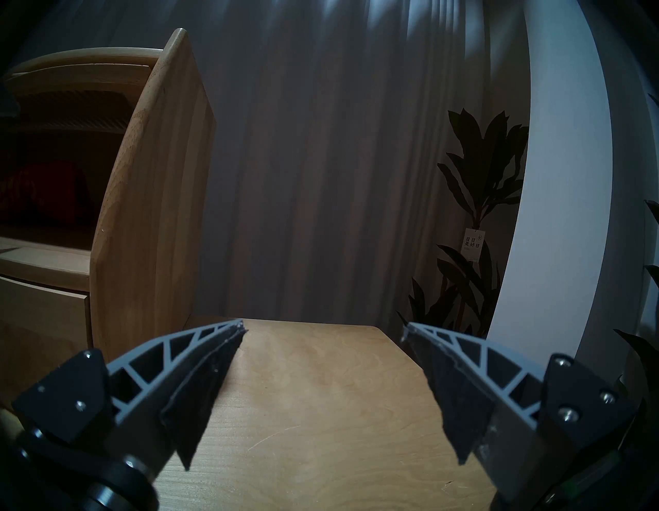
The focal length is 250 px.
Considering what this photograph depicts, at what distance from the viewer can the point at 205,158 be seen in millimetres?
447

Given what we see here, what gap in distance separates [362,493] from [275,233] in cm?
95.9

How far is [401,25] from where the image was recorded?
1.104 meters

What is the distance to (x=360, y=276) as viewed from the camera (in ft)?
3.903

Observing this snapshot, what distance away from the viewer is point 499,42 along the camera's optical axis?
4.179 feet

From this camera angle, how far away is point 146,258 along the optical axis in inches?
8.84

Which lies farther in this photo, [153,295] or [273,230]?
[273,230]

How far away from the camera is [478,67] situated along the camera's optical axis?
1.278 meters

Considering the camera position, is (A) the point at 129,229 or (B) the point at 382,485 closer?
(A) the point at 129,229

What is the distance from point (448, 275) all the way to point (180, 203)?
0.943m

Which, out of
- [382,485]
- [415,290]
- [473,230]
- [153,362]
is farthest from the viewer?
[415,290]

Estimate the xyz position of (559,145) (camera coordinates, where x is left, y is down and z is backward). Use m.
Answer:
(-0.490, -0.226, -0.428)

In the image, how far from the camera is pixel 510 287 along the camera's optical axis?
525 millimetres

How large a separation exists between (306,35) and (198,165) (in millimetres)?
1069

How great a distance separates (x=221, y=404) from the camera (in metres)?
0.282

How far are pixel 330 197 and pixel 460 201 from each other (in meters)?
0.573

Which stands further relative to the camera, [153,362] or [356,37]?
[356,37]

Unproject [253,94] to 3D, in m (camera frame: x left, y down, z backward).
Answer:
(0.307, -0.671, -0.993)

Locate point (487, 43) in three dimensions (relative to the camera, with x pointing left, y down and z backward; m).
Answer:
(-1.068, -1.387, -1.322)

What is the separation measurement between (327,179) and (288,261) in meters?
0.404

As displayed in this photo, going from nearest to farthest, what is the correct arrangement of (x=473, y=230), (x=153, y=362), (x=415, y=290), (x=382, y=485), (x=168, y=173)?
(x=153, y=362), (x=382, y=485), (x=168, y=173), (x=473, y=230), (x=415, y=290)

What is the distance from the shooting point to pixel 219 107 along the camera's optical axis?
3.163ft

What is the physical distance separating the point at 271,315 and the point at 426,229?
866 mm
